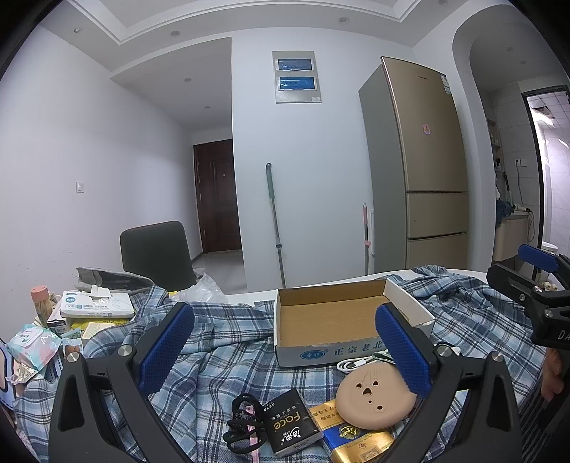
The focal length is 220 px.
range to the plaid cloth at (221, 342): 300 millimeters.
pixel (228, 386) distance from viewpoint: 216 millimeters.
closer to viewer pixel (192, 139) vs pixel (168, 148): Pixel (168, 148).
which farther pixel (392, 265) or pixel (218, 292): Pixel (392, 265).
camera-to-pixel (195, 178) distance: 3868 millimeters.
